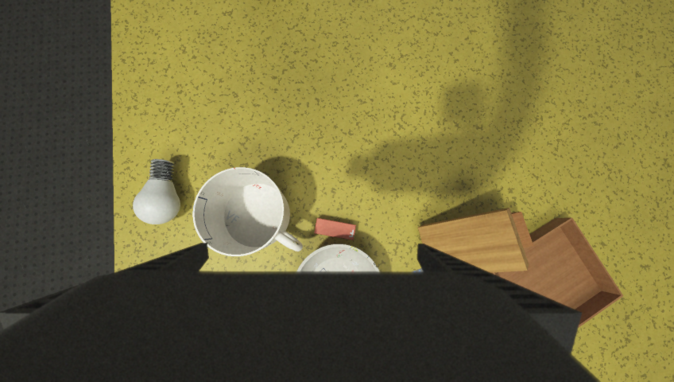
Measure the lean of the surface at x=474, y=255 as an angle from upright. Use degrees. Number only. 45
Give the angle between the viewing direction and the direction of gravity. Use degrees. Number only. 9
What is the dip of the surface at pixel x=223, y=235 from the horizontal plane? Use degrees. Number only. 87
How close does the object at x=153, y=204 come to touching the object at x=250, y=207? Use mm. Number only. 48
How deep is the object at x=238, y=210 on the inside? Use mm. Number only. 75
